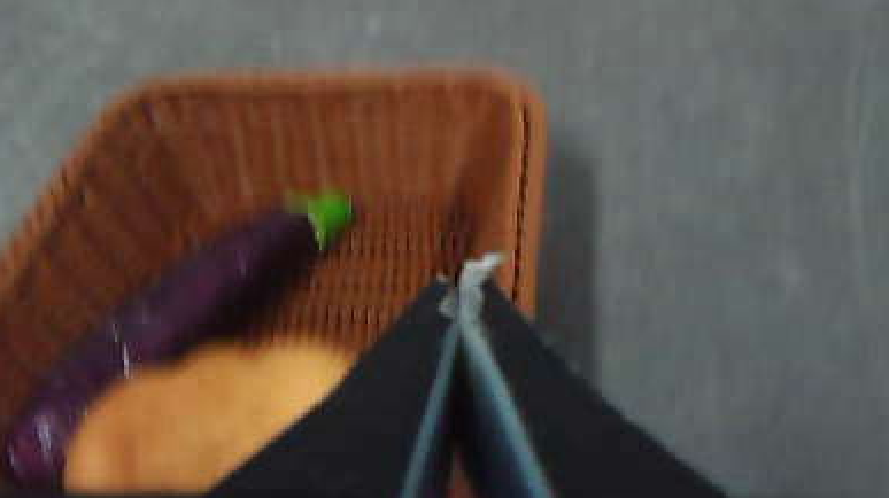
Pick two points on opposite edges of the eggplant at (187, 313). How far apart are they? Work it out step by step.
Physical span ≈ 16.7 cm
Edge pixels: (2, 463), (336, 193)
Span in pixels = √((336 − 2)² + (463 − 193)²) = 429 px
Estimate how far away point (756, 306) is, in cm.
41.8
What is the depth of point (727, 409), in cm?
37.8
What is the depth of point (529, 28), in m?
0.612
